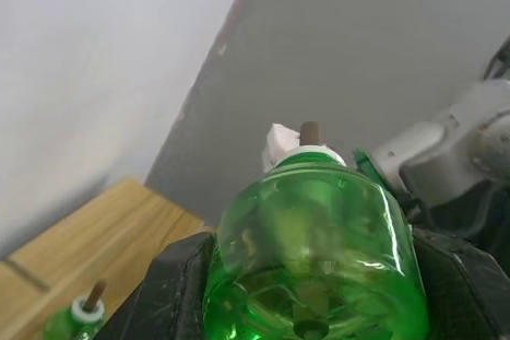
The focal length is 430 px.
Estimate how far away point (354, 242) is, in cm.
7.7
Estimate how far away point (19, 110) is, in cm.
33.6
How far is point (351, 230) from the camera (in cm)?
8.0
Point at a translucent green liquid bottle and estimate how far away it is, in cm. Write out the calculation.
Position in the image: (313, 304)
Endpoints: (211, 266), (416, 266)
Span in pixels = 416 − 211 = 205 px
True span ≈ 3.9 cm
Distance from the camera = focal length × true span / span in pixels = 430 × 3.9 / 205 = 8.2 cm
